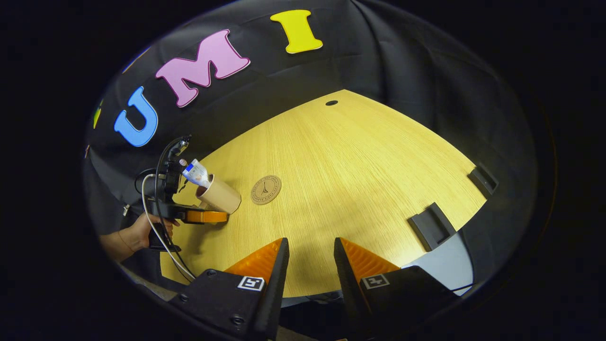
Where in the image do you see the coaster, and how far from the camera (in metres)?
(266, 189), 0.378 metres

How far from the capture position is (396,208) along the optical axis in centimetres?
22.1

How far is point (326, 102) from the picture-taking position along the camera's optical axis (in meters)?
0.600

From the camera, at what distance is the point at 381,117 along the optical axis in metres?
0.397

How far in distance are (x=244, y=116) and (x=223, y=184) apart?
0.452m

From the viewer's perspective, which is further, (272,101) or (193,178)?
(272,101)

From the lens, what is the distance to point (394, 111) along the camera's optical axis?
0.392 m

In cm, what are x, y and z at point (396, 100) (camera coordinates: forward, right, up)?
(55.4, 44.7, 40.5)

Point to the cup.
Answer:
(219,194)

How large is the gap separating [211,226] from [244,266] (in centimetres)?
37.7

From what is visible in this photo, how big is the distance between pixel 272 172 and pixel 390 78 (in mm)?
697

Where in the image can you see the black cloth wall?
[403,61]

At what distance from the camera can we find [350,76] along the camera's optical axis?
0.568 metres

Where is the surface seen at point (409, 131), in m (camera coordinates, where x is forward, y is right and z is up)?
(0.314, 0.277, 0.126)

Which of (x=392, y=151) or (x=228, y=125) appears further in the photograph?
(x=228, y=125)

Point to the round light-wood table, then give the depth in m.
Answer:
(360, 160), 0.323 m

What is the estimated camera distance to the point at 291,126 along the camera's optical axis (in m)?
0.555

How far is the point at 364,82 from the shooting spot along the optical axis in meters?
0.572

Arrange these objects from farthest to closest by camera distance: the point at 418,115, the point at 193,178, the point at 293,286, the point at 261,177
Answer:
the point at 418,115
the point at 261,177
the point at 193,178
the point at 293,286

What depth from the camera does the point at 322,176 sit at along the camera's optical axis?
33.8cm

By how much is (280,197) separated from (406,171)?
0.285 m
